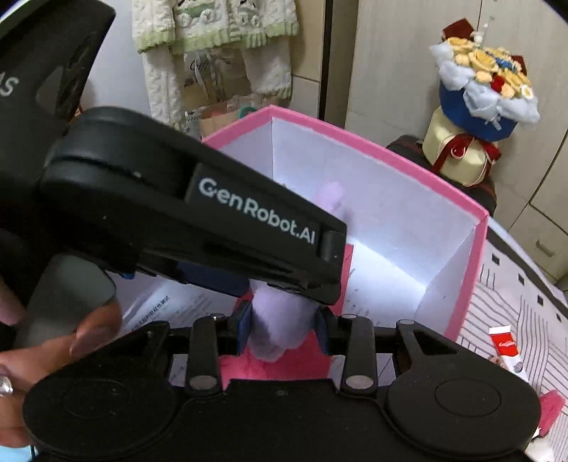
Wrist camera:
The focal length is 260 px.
1. Measured from the camera, is the spot at column 312, row 378 farther than the spot at column 227, row 31?
no
2. What's the camera depth reading for the spot at column 229, row 87? Roughly is fine. Tell me briefly.
The spot at column 229, row 87 sits about 113cm away.
3. At what distance from the camera does the spot at column 131, row 323 appear? Roughly is fine. Tell me briefly.
20cm or so.
4. Is the gap between the camera and the spot at column 336, row 94 smaller than 57cm?
no
5. Please tell me the depth of the spot at column 141, row 48 as seen from the camera. Roughly is fine. Tell me briefly.
It's 51cm away.
